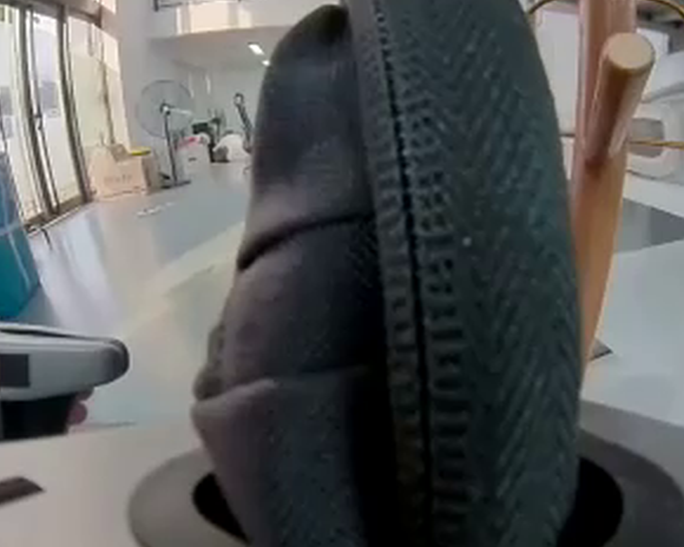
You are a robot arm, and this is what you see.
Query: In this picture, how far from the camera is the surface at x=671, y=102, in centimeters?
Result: 40.4 centimeters
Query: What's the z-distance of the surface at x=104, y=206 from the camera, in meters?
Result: 4.232 meters
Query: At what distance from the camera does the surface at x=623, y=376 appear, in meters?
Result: 0.584 meters
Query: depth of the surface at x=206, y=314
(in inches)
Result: 70.1 inches
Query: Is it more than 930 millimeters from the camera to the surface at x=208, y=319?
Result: yes
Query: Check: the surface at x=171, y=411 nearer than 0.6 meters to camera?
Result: no
